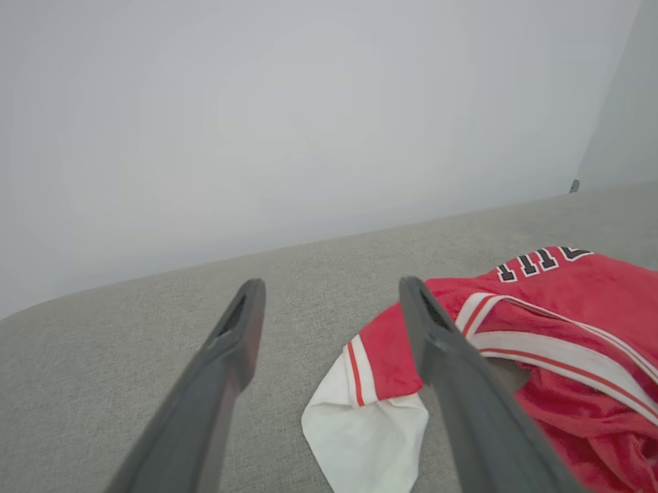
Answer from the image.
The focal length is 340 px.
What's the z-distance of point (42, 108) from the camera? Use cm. 35.7 cm, roughly.
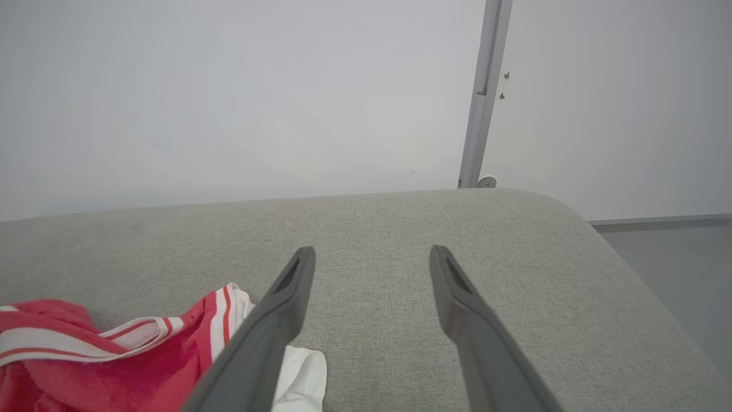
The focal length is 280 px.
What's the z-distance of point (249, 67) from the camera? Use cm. 48.6 cm, roughly.
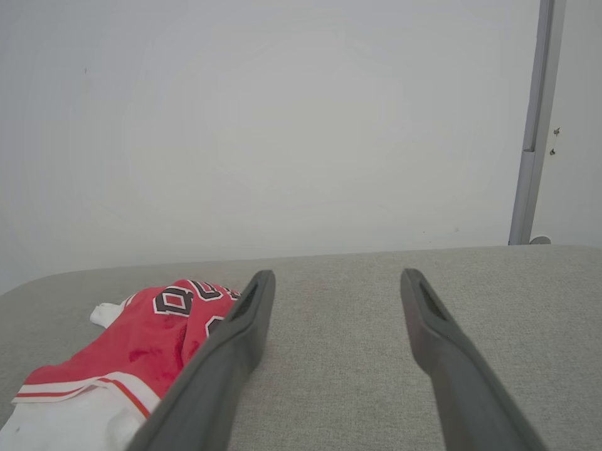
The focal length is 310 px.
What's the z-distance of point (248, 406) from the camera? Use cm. 27.4 cm, roughly.
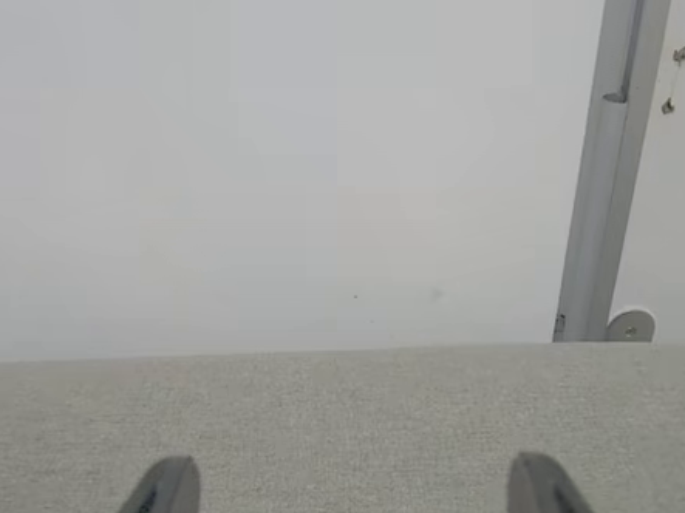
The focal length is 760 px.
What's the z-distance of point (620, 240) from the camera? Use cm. 66.6 cm, roughly.
